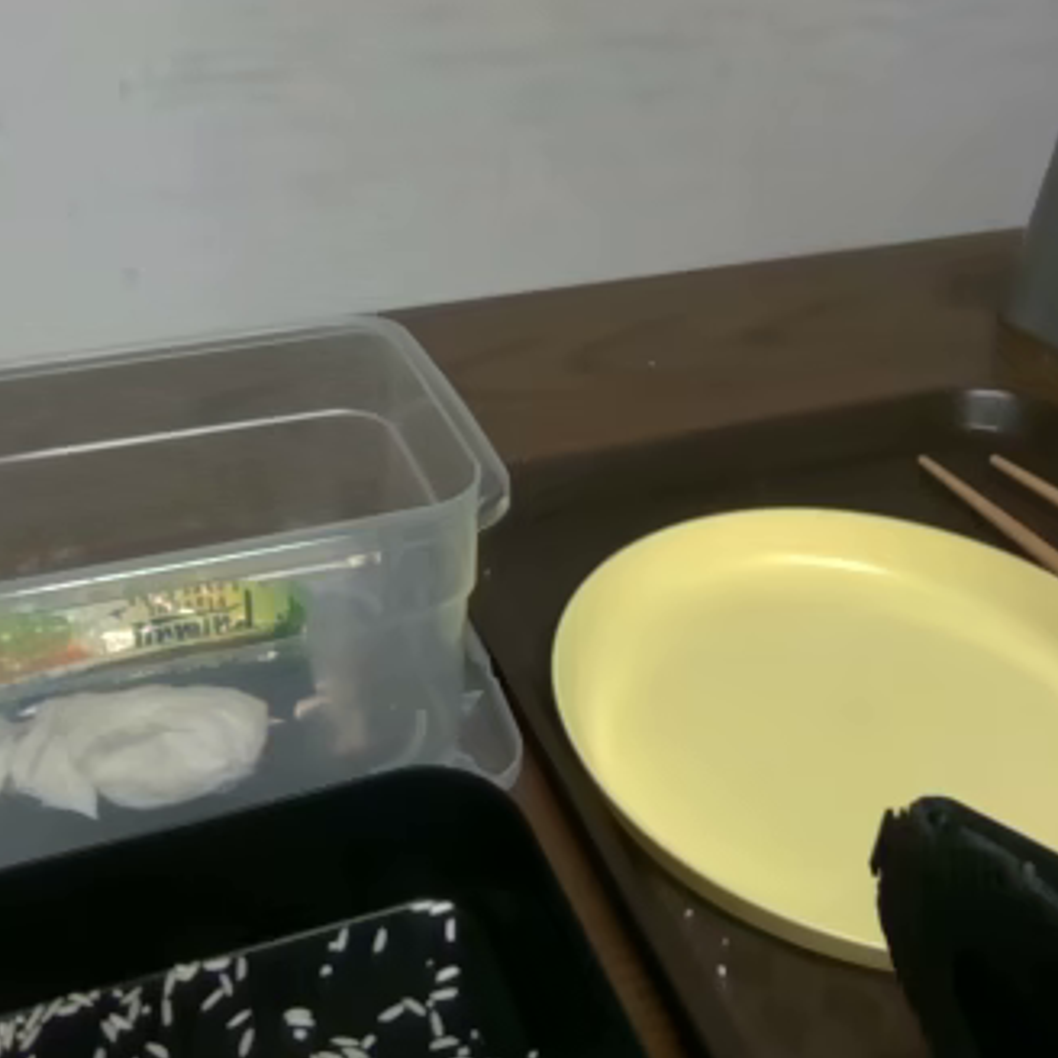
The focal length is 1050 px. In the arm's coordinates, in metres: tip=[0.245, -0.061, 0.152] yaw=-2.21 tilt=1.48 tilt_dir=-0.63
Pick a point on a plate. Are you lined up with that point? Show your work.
Plate: pixel (824, 666)
Going straight down, the gripper lands: below the image
Gap right in the image ≈ 0.142 m
Gap up in the image ≈ 0.200 m
Image right, in the arm's axes = (cos(yaw), sin(yaw)) = (cos(-2.21), sin(-2.21)) = (-0.597, -0.803)
Image up, in the arm's axes = (-sin(yaw), cos(yaw)) = (0.803, -0.597)
Move = gap right × image right + gap up × image up = 0.142 × (-0.597, -0.803) + 0.200 × (0.803, -0.597) = (0.076, -0.233) m
Goal = tip + move = (0.245, -0.061) + (0.076, -0.233) = (0.321, -0.294) m
Distance to move = √(0.076² + (-0.233)²) = 0.245 m
Lined up (within 0.02 m)? 0.245 ≥ 0.02, so no
